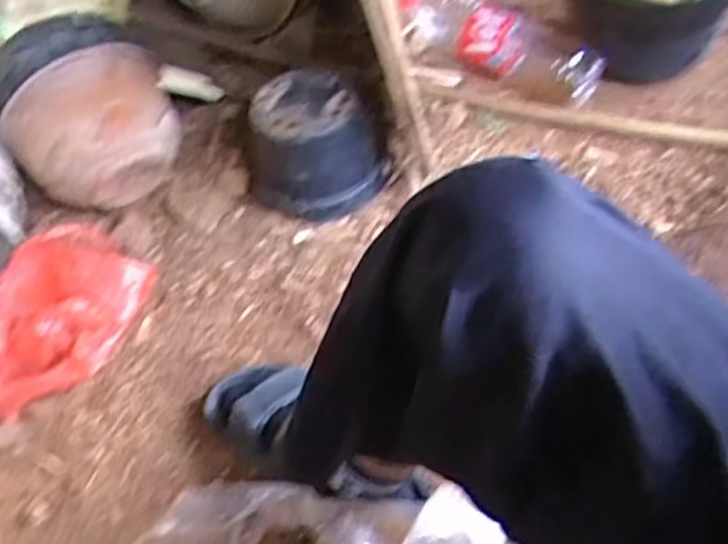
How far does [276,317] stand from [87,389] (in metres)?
0.229

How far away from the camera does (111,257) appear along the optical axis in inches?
38.27

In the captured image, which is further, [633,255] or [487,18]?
[487,18]

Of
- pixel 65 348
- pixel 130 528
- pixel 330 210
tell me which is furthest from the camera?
pixel 330 210

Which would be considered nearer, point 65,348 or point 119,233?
point 65,348

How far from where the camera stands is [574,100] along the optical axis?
3.554 ft

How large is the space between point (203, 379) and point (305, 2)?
66.3 cm

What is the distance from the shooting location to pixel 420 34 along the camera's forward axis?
48.11 inches

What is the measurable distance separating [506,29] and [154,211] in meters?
0.554

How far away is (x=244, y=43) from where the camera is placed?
47.76 inches

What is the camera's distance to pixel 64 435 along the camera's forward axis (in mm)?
882

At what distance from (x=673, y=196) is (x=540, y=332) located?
72.3 cm

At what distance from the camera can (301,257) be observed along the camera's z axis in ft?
3.191

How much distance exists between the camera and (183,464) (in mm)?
851

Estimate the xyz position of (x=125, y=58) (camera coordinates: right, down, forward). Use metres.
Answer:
(-0.294, -0.263, 0.981)

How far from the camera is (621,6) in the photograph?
0.952 m

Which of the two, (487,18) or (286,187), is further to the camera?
(487,18)

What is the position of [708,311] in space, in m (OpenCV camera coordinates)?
(0.161, 0.019, 0.367)

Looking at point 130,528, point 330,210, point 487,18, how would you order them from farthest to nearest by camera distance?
1. point 487,18
2. point 330,210
3. point 130,528

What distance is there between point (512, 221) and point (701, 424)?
12.8 cm

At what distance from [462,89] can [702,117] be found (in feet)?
1.093

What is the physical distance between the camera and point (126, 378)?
93.0cm

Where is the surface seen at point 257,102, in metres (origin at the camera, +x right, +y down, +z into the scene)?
(-0.129, -0.207, 0.968)
